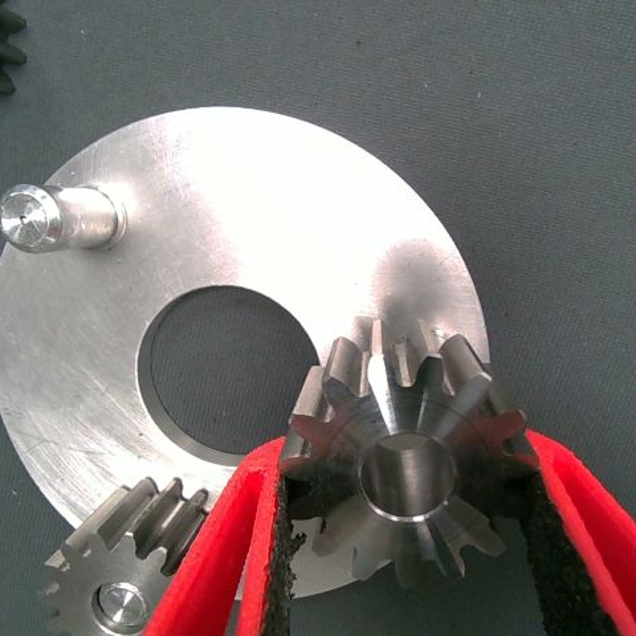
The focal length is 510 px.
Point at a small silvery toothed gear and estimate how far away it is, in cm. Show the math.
Pixel: (396, 480)
Endpoints: (356, 576), (459, 335)
Span in the image = √((459 − 356)² + (576 − 335)²) = 262 px
Actual span ≈ 4.5 cm
Distance = focal length × actual span ÷ span in the image = 510 × 4.5 ÷ 262 = 8.8 cm
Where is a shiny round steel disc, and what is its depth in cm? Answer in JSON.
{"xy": [252, 199], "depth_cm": 12.8}
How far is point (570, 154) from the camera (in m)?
0.126
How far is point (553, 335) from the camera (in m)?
0.135
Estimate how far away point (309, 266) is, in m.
0.130
